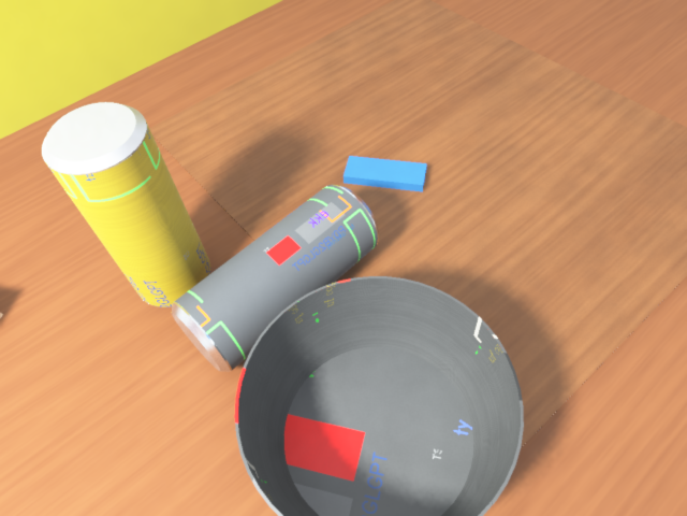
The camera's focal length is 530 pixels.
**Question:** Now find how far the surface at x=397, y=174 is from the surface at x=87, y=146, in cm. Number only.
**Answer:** 22.5

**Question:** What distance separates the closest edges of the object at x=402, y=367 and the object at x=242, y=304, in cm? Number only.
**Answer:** 1.6

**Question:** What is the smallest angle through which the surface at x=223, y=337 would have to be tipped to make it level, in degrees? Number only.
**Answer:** 49

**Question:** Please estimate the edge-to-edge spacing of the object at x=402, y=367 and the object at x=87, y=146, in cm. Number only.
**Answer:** 8.5

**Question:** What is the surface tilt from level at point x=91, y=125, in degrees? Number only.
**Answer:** 0

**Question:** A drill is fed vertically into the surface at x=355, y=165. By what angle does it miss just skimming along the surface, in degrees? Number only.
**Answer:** 90

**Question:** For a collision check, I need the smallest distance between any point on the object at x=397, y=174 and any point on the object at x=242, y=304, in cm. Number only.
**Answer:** 4.3

